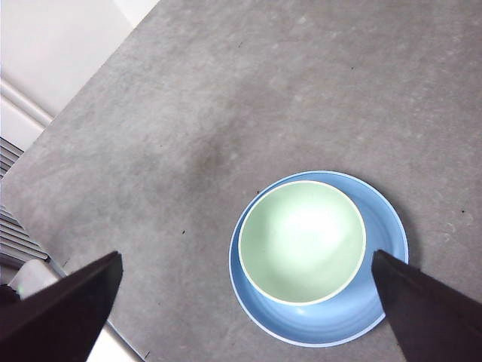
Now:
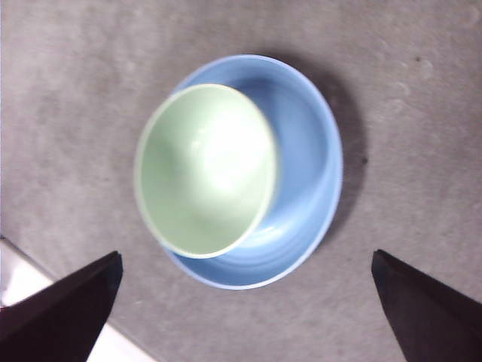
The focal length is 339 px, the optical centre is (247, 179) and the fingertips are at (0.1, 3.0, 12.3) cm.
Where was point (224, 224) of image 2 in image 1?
[297, 287]
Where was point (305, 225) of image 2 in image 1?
[366, 308]
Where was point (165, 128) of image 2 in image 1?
[267, 203]
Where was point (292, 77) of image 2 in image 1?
[374, 196]
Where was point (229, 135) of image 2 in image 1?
[312, 222]
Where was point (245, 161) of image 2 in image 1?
[323, 245]
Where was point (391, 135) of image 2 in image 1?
[440, 256]
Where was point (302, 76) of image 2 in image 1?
[383, 197]
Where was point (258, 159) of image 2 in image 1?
[338, 244]
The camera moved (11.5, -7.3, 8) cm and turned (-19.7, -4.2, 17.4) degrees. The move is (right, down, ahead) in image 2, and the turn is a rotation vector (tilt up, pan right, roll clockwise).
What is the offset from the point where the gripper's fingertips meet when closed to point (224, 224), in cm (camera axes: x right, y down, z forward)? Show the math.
Same point in image 1: (297, 287)
Lens distortion: small
With the camera's turn undone = (297, 287) rotated by (19.7, 4.2, -17.4) degrees = (332, 146)
Parallax in x = 332 − 224 = 108 px
Pixels from centre = 332 − 247 = 85 px
Depth = (focal length × move right − pixels from centre × move ahead) / parallax = (339 × 11.5 − 85 × 8) / 108 = (3898.5 − 680) / 108 = 3218.5 / 108 = 29.8 cm
Right of the camera = (x − centre x) × depth / focal length = (224 − 247) × 29.8 / 339 = -2.0 cm
Down from the camera = (y − centre y) × depth / focal length = (224 − 179) × 29.8 / 339 = 4.0 cm
From the fingertips = (right, down, depth) − fingertips = (-2.0, 4.0, 29.8) − (0.1, 3.0, 12.3) = (-2.1, 1.0, 17.5) cm
Between the fingers? no
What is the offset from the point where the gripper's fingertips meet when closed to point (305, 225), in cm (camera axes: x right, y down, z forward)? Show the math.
Same point in image 1: (366, 308)
Lens distortion: small
With the camera's turn undone = (366, 308) rotated by (19.7, 4.2, -17.4) degrees = (403, 146)
Parallax in x = 403 − 305 = 98 px
Pixels from centre = 403 − 247 = 156 px
Depth = (focal length × move right − pixels from centre × move ahead) / parallax = (339 × 11.5 − 156 × 8) / 98 = (3898.5 − 1248) / 98 = 2650.5 / 98 = 27.0 cm
Right of the camera = (x − centre x) × depth / focal length = (305 − 247) × 27.0 / 339 = 4.6 cm
Down from the camera = (y − centre y) × depth / focal length = (225 − 179) × 27.0 / 339 = 3.7 cm
From the fingertips = (right, down, depth) − fingertips = (4.6, 3.7, 27.0) − (0.1, 3.0, 12.3) = (4.5, 0.7, 14.7) cm
Between the fingers? no
